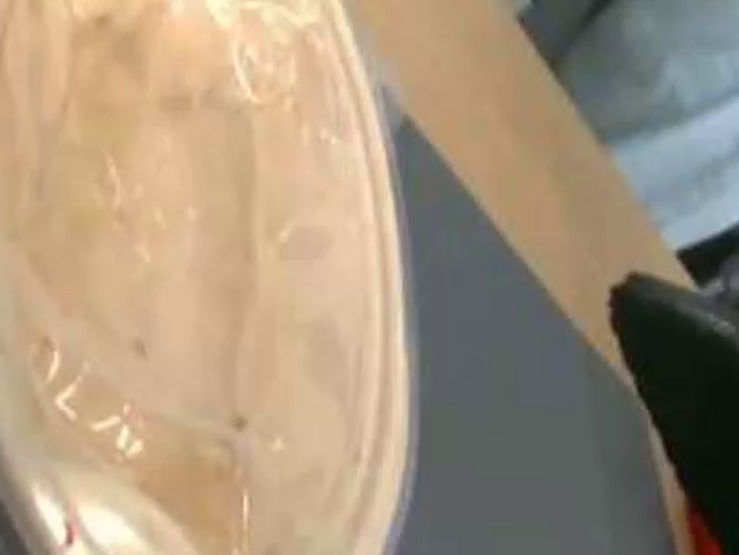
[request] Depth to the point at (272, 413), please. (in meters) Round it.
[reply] 0.24 m
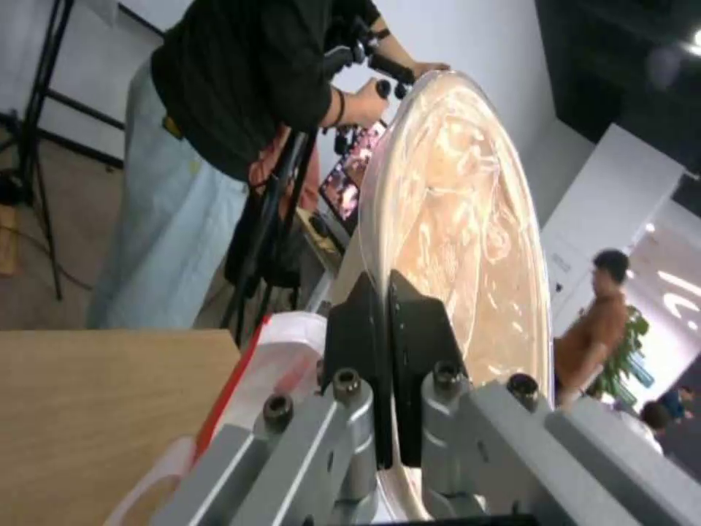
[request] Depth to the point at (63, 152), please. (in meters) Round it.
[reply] 2.02 m
